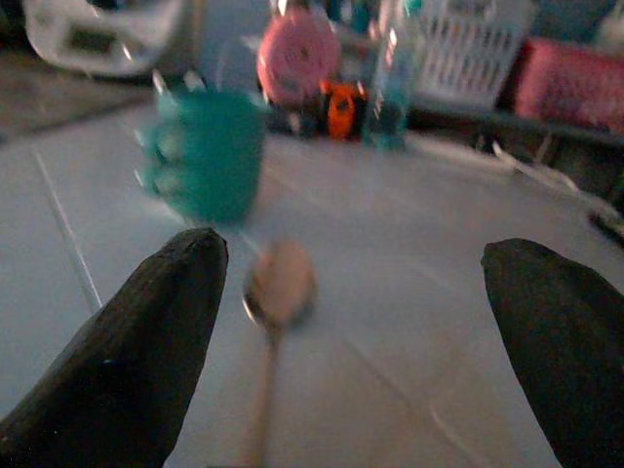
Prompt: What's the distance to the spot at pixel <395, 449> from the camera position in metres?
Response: 0.147 m

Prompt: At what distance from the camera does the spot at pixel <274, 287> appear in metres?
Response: 0.208 m

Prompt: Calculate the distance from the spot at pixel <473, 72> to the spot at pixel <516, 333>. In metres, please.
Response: 0.685 m

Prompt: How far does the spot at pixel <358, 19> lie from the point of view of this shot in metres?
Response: 0.815 m

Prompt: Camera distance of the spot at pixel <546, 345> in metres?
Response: 0.076 m

